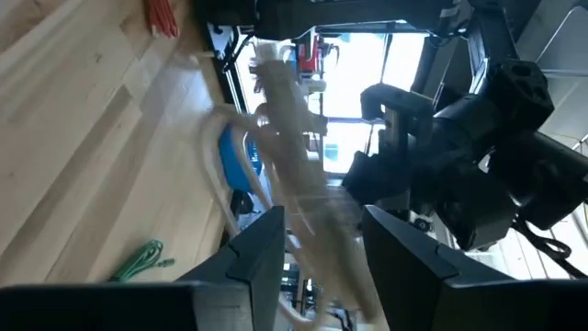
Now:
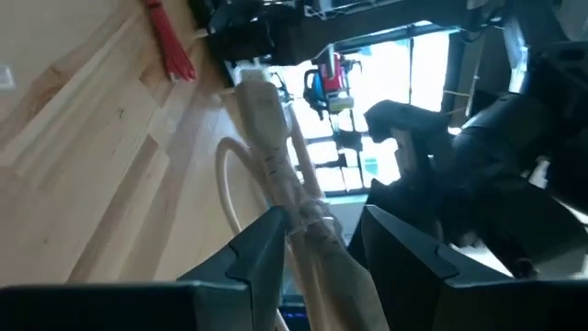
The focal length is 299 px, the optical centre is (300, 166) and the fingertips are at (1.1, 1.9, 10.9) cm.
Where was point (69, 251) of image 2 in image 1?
[34, 188]
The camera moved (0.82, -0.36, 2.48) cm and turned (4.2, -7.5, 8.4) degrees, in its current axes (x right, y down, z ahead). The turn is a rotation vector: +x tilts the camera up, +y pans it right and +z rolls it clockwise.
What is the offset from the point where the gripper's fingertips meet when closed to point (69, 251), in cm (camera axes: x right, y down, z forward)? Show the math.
Match in image 1: (34, 188)
Lens distortion: small
With the camera's turn undone = (34, 188) rotated by (-4.2, 7.5, -8.4) degrees = (101, 240)
Parallax in x = 101 − 69 = 32 px
Pixels from centre = 101 − 300 = -199 px
Depth = (focal length × move right − pixels from centre × move ahead) / parallax = (299 × 0.82 − (-199) × 2.48) / 32 = (245.18 − (-493.52)) / 32 = 738.7 / 32 = 23.1 cm
Right of the camera ≈ -18.1 cm
Down from the camera ≈ 6.6 cm
From the fingertips = (right, down, depth) − fingertips = (-18.1, 6.6, 23.1) − (1.1, 1.9, 10.9) = (-19.2, 4.7, 12.2) cm
Between the fingers? no
